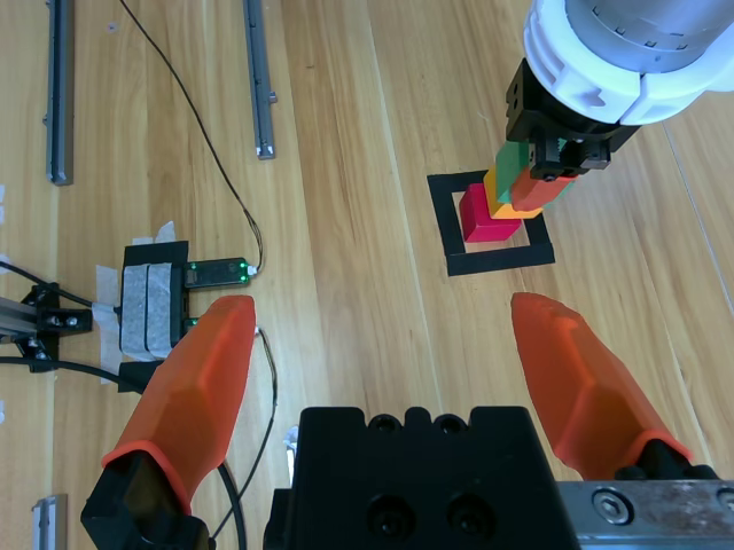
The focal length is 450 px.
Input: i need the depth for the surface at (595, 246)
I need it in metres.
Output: About 0.421 metres.
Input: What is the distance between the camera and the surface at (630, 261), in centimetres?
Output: Around 41.9 centimetres.
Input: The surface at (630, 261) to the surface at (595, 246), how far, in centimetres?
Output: ~3.5 centimetres
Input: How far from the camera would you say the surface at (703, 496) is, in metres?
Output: It's 0.073 metres away.
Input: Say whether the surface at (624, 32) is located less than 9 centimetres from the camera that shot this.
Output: no
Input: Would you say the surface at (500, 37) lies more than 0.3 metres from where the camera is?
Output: yes
